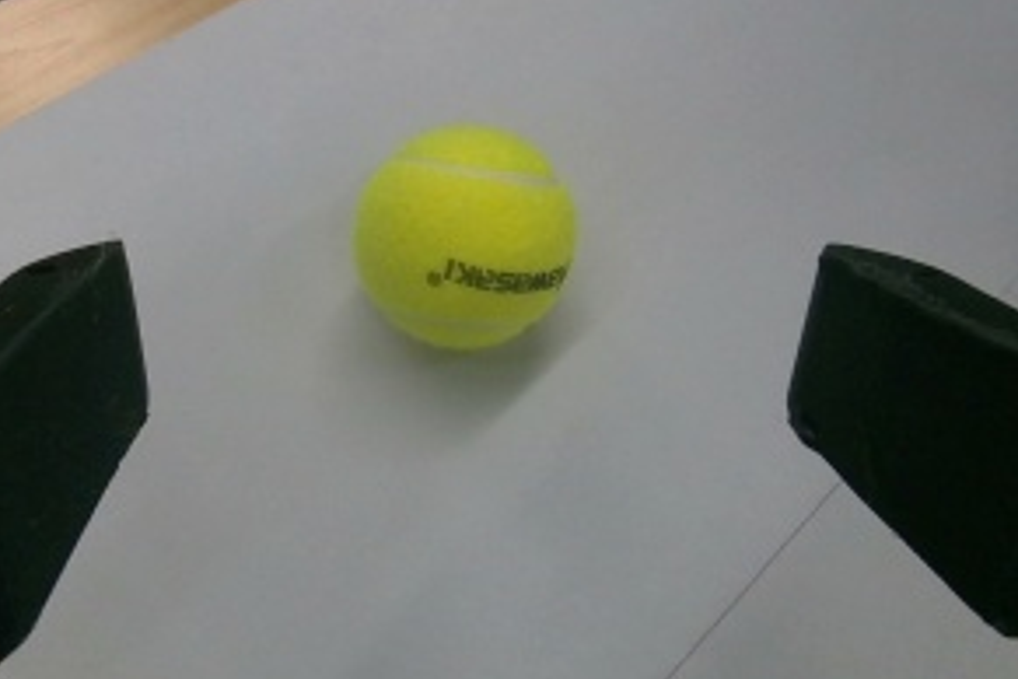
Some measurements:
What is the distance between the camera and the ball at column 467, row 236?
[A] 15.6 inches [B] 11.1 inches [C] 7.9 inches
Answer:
[C] 7.9 inches
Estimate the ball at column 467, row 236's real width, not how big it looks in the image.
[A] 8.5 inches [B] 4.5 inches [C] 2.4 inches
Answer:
[C] 2.4 inches
